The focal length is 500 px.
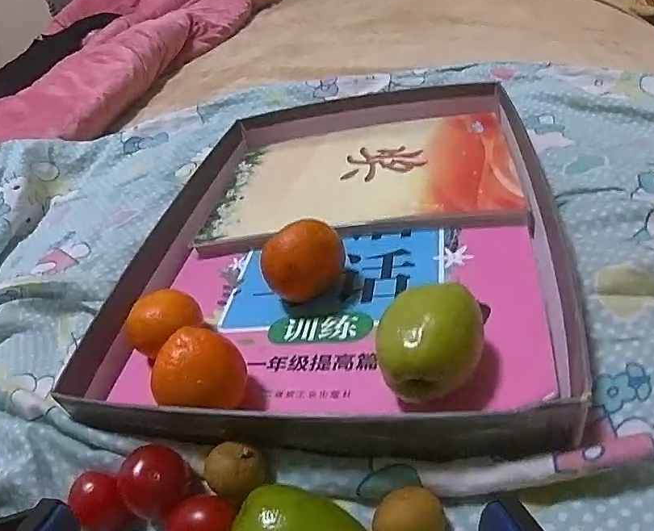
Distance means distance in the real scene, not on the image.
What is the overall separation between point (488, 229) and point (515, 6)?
0.670m

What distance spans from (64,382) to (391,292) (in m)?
0.165

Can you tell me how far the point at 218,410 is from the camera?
16.8cm

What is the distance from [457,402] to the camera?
7.02 inches

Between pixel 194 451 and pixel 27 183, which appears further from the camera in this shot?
pixel 27 183

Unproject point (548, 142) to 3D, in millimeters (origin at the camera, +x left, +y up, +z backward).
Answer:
(-160, 95, -328)

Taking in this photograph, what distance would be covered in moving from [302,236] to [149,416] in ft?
0.351

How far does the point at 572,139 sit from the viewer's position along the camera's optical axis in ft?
1.059

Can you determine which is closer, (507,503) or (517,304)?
(507,503)

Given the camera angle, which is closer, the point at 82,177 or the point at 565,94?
the point at 565,94

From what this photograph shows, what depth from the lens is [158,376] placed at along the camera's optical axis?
187 mm

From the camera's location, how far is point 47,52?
1255mm

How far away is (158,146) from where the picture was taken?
50.3 centimetres

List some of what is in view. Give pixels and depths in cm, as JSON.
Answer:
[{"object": "pink quilt", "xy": [143, 30], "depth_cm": 82.4}, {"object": "green fruit", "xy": [429, 340], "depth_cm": 16.6}, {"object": "shallow grey box", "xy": [571, 280], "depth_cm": 17.7}]

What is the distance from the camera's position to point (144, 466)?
0.555 feet

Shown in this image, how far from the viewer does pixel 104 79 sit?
669 millimetres

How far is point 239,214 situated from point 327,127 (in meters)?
0.123

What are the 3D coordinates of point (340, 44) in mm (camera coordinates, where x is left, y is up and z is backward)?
(-25, 328, -681)
